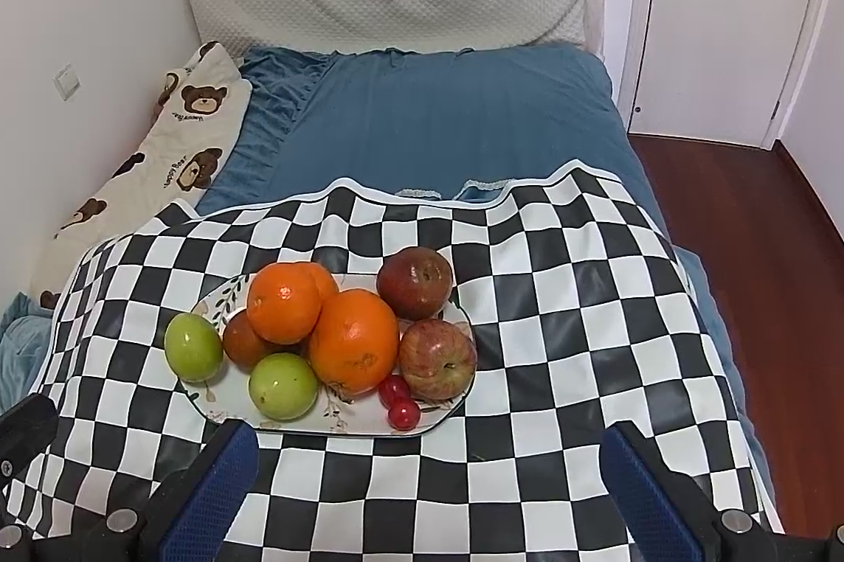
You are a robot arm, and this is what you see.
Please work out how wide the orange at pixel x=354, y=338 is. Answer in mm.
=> 69 millimetres.
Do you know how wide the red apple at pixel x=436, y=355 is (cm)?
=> 6 centimetres.
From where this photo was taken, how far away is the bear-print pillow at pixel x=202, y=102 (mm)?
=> 1215 millimetres.
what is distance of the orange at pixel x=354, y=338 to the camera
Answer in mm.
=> 349 millimetres.
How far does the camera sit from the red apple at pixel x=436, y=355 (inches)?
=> 14 inches.
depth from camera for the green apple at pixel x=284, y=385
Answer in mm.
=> 341 millimetres.
